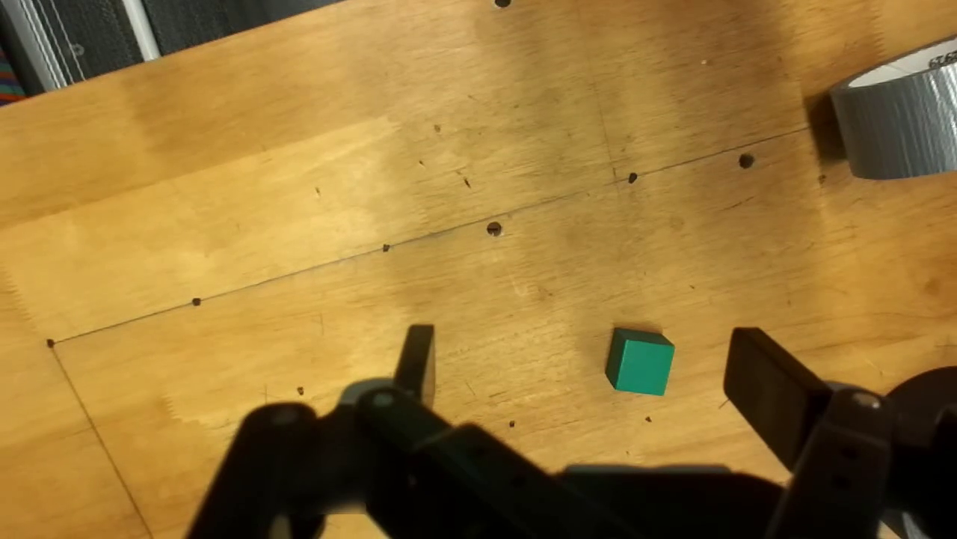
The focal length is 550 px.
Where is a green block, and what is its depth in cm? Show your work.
Position in the image: (643, 350)
Edge pixels: (608, 356), (669, 368)
Size in the image = √((669 - 608)² + (368 - 356)²) = 62 px
Actual size ≈ 3.7 cm
Depth = focal length · actual size / size in the image = 550 · 3.7 / 62 = 32.8 cm
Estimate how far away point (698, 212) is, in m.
0.343
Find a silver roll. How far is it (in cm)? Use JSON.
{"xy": [895, 102], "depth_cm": 26.7}
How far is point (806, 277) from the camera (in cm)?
35.4
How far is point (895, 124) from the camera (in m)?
0.271
